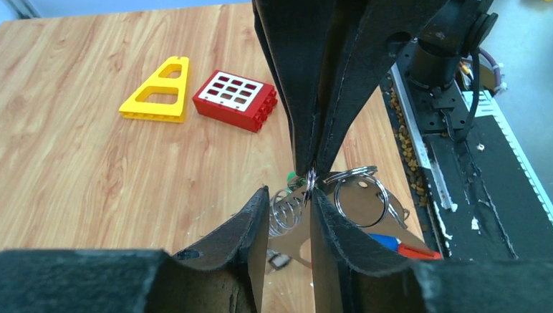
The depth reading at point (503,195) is 33.7 cm.
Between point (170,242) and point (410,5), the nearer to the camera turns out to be point (410,5).
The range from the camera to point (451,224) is 32.9 cm.
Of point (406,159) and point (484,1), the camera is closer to point (484,1).
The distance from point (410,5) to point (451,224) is 31.8 cm.
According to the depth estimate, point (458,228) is 32.6 cm from the camera.
